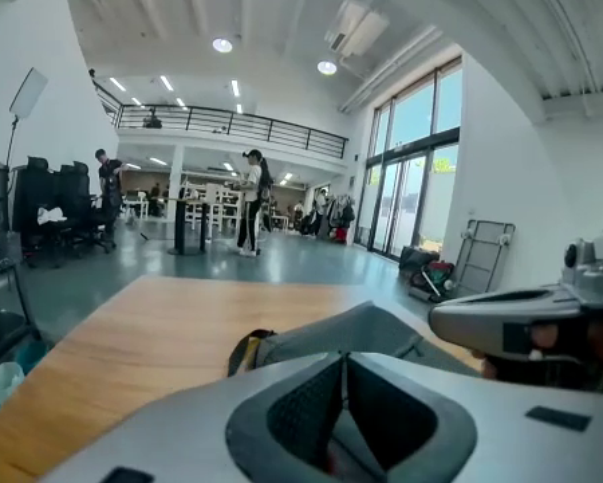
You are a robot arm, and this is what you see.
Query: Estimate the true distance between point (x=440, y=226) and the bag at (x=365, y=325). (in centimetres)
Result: 362 cm
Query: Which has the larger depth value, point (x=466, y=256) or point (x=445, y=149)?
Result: point (x=445, y=149)
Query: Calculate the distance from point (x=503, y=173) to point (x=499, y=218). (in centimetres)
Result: 61 cm
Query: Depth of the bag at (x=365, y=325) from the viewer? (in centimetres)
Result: 40 cm
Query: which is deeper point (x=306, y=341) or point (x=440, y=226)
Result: point (x=440, y=226)
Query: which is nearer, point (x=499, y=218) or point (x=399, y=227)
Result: point (x=499, y=218)
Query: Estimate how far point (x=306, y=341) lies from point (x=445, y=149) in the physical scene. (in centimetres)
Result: 432 cm
